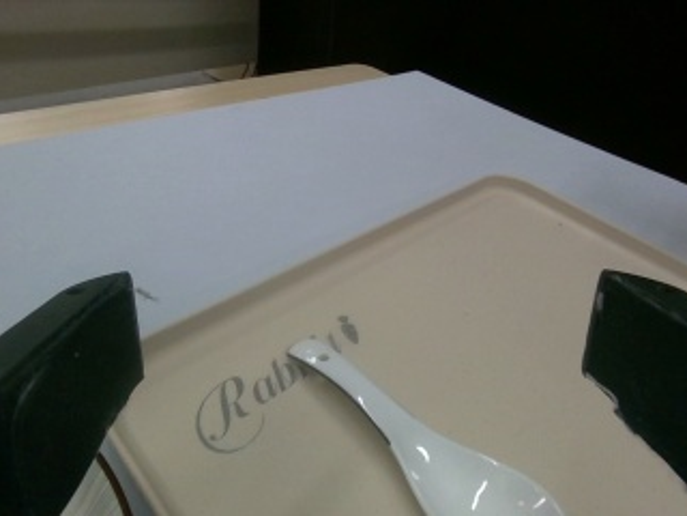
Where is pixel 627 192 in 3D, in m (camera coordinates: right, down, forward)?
(0.282, -0.065, 0.478)

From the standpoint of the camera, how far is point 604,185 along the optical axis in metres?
0.479

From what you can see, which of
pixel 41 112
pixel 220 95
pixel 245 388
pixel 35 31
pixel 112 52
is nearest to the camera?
pixel 245 388

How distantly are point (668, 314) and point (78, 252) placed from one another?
0.271m

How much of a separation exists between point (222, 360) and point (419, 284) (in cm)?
13.3

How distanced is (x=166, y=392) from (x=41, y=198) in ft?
0.568

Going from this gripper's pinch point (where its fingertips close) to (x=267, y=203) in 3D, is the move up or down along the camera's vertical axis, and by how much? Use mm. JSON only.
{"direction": "up", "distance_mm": 47}

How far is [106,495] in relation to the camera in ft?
0.476

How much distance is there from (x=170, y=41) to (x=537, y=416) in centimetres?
158.8

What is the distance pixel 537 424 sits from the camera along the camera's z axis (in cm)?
23.0

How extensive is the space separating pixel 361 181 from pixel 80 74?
129.6cm

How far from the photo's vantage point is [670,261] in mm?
364

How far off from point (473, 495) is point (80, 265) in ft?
0.743

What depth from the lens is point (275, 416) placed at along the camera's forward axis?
20.3 cm

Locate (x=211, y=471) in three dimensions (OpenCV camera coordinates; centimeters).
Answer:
(-5.1, 8.3, 17.8)

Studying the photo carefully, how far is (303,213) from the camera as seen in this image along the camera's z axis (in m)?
0.333

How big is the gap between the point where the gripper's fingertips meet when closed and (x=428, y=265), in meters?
0.204

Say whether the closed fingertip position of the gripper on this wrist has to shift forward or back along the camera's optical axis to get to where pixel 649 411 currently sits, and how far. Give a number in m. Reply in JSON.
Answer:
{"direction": "back", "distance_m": 0.037}

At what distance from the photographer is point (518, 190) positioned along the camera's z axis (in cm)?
41.7

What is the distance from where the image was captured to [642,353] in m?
0.079

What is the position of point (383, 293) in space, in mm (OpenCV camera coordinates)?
(23, 21, 280)

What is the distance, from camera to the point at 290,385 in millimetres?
217

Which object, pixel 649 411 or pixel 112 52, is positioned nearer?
pixel 649 411

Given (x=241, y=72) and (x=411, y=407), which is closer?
(x=411, y=407)

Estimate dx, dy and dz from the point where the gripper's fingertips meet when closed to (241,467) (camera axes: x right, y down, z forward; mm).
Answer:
(-43, 75, 68)

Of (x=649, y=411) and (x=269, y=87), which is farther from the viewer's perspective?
(x=269, y=87)

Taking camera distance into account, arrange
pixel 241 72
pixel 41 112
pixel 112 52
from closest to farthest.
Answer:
1. pixel 41 112
2. pixel 112 52
3. pixel 241 72
